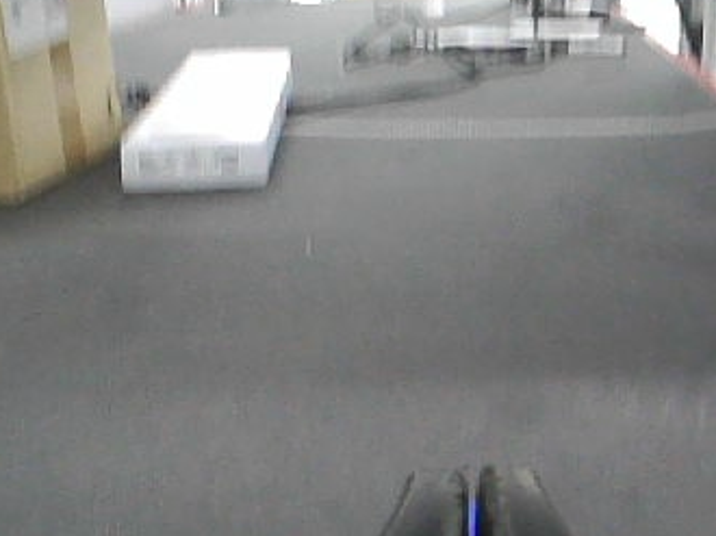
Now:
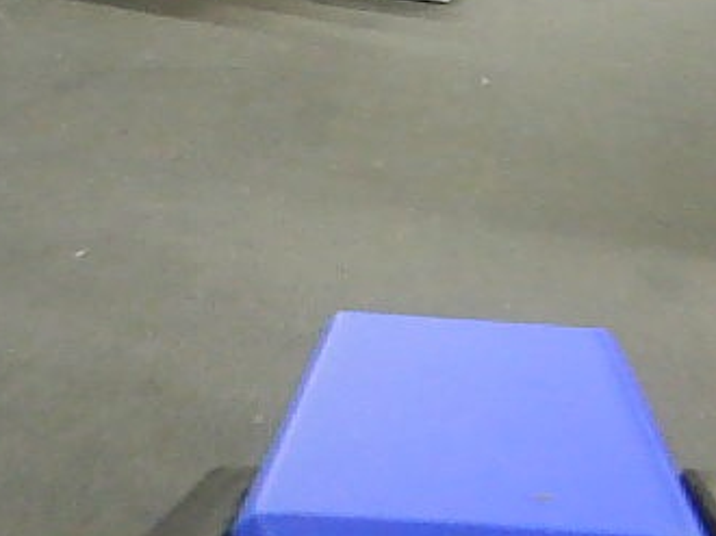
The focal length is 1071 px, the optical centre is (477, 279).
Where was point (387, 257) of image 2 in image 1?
[206, 440]
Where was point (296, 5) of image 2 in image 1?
[101, 211]
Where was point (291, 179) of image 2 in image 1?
[94, 378]
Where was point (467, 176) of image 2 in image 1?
[294, 343]
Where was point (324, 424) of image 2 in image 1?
moved
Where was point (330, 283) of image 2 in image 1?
[140, 480]
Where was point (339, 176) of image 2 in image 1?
[149, 367]
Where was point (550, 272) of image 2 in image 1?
[392, 423]
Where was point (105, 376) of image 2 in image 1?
out of view
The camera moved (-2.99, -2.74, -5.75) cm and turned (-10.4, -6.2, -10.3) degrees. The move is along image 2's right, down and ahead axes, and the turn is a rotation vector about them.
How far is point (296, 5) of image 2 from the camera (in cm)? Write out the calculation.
Match in image 1: (101, 211)
Lens distortion: small
Without the rotation = (101, 211) rotated by (10.4, 6.2, 10.3) degrees = (252, -40)
Parallax in y = -40 - 5 = -45 px
Pixels from centre = -40 - 279 = -319 px
Depth = (focal length * move down - pixels from centre * move ahead) / parallax = (1071 * (-2.74) - (-319) * (-5.75)) / (-45) = (-2934.54 - 1834.25) / (-45) = -4768.79 / (-45) = 106.0 cm
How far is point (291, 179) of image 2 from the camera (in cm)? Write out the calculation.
Match in image 1: (94, 378)
Lens distortion: small
Without the rotation = (94, 378) rotated by (10.4, 6.2, 10.3) degrees = (225, 126)
Parallax in x = 225 - 291 = -66 px
Pixels from centre = 225 - 477 = -252 px
Depth = (focal length * move right - pixels from centre * move ahead) / parallax = (1071 * (-2.99) - (-252) * (-5.75)) / (-66) = (-3202.29 - 1449) / (-66) = -4651.29 / (-66) = 70.5 cm
